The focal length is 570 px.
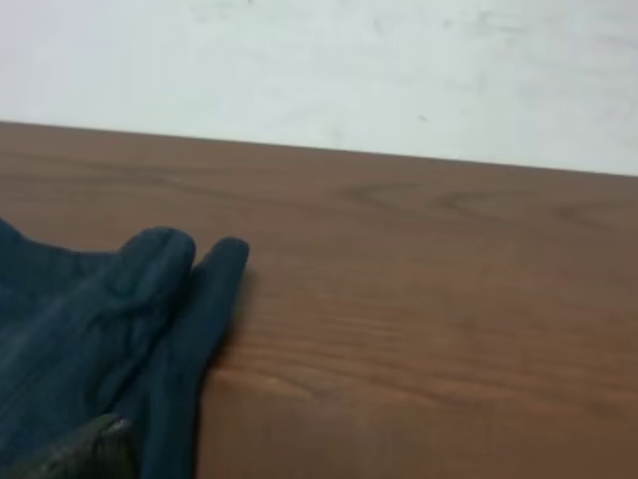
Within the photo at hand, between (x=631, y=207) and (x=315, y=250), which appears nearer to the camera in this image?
(x=315, y=250)

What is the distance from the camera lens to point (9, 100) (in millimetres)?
648

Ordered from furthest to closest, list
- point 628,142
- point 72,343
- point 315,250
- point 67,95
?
1. point 67,95
2. point 628,142
3. point 315,250
4. point 72,343

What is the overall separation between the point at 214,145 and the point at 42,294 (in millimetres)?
295

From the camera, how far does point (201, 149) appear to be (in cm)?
61.0

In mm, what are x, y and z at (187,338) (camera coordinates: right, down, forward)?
(-70, 54, 326)

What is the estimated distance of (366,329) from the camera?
369mm

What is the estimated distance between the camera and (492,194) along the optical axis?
1.767ft

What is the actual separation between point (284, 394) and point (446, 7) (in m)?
0.397

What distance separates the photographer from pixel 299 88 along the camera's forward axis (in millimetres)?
593

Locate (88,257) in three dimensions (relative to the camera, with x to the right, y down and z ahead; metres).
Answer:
(-0.148, 0.012, 0.397)

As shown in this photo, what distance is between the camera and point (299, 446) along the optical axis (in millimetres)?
293

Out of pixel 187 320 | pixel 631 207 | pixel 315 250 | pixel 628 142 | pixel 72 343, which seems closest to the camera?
pixel 72 343

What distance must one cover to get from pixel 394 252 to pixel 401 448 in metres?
0.186

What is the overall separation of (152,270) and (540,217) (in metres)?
0.343

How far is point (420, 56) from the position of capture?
0.557 meters

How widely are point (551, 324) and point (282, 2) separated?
1.276ft

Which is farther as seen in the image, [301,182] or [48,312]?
[301,182]

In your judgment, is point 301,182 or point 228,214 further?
point 301,182

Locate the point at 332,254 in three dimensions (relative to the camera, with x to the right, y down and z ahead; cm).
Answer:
(1.2, 1.2, 44.4)

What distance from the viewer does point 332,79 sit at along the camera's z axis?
582 millimetres

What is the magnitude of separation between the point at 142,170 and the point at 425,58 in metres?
0.293

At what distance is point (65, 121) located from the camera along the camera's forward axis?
2.136 ft
